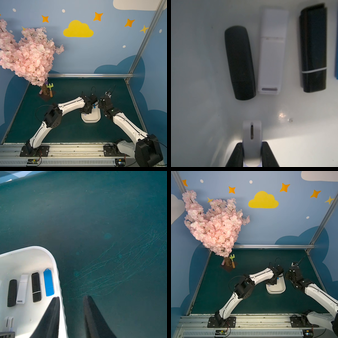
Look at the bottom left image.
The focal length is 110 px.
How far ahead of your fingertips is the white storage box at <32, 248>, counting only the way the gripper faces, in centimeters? 13.2
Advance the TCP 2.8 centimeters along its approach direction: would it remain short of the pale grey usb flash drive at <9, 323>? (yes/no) yes
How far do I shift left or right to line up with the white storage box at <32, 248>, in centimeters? left: 7.7
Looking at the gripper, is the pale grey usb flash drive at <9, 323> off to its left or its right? left
